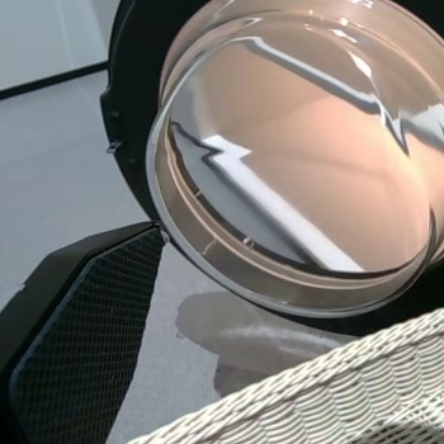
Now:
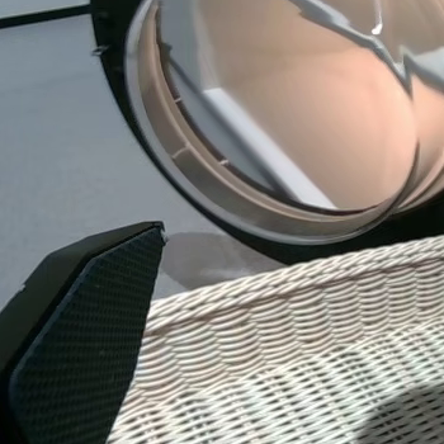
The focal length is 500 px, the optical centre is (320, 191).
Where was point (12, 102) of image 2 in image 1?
[17, 175]
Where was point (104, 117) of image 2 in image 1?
[109, 181]
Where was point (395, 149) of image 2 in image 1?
[409, 223]
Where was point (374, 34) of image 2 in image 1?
[380, 124]
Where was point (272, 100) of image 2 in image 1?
[287, 186]
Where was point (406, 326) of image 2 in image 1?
[440, 391]
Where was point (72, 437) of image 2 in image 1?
on the gripper
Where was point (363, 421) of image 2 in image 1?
out of view
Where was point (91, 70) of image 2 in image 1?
[91, 134]
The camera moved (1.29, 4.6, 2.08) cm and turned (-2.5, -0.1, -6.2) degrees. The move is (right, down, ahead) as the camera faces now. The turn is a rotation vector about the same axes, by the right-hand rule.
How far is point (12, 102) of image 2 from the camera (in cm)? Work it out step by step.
In image 1: (17, 175)
Lens distortion: too large to triangulate
Depth by eye ~ 118.6 cm
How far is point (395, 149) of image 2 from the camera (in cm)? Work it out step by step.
In image 1: (409, 223)
Lens distortion: small
With the camera's turn undone = (409, 223) rotated by (2.5, 0.1, 6.2) degrees = (407, 211)
Disparity in y = 211 - 149 = 62 px
Pixels from centre = 211 - 191 = 20 px
Depth = (focal length * move down - pixels from centre * move ahead) / disparity = (500 * 4.6 - 20 * 2.08) / 62 = (2300 - 41.6) / 62 = 2258.4 / 62 = 36.4 cm
